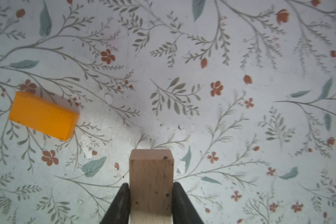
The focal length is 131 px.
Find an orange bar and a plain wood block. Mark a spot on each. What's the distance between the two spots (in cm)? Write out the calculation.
Orange bar: pixel (43, 115), depth ≈ 13.3 cm
Plain wood block: pixel (151, 181), depth ≈ 8.7 cm
Gap in the image plane ≈ 11.7 cm
Depth gap = 13.3 − 8.7 = 4.6 cm
Total distance = √(gap in the image plane² + depth gap²) = √(11.7² + 4.6²) = 12.6 cm
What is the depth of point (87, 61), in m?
0.142
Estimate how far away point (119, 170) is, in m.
0.159
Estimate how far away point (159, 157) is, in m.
0.087
